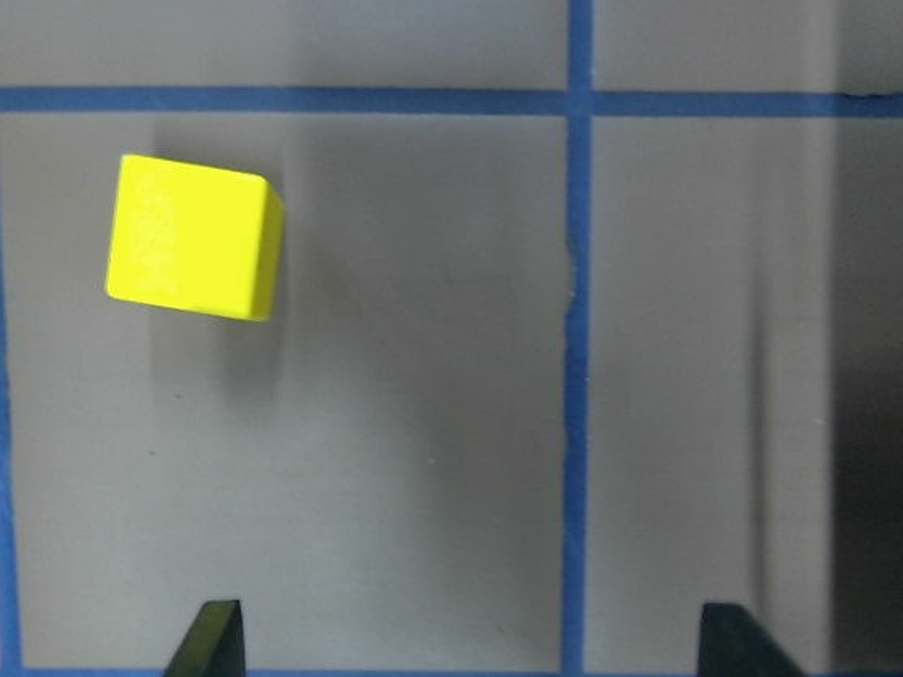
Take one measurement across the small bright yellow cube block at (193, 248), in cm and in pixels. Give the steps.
True span: about 4.9 cm
Edges: (184, 310), (207, 167)
Span in the image = sqrt((207 - 184)^2 + (310 - 167)^2) = 145 px
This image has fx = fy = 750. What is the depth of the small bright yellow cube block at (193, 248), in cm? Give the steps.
Distance from the camera = focal length * true span / span in the image = 750 * 4.9 / 145 = 25.3 cm
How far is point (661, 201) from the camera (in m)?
0.306
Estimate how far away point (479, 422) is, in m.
0.314
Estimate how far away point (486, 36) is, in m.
0.299
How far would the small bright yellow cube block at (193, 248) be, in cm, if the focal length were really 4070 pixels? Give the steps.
Distance from the camera = focal length * true span / span in the image = 4070 * 4.9 / 145 = 137.5 cm
